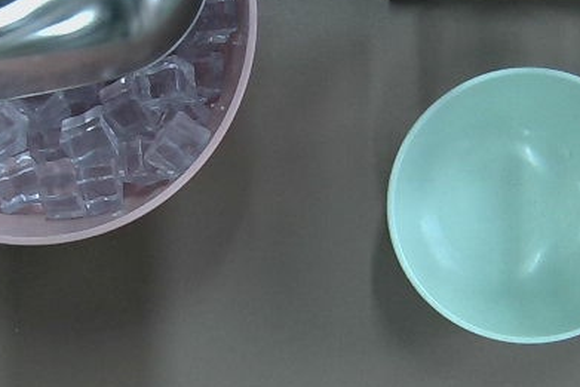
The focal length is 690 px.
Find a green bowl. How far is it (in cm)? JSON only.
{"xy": [528, 196], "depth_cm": 38.6}
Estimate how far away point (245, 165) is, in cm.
39.8
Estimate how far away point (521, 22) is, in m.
0.40
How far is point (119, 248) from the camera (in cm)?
39.9
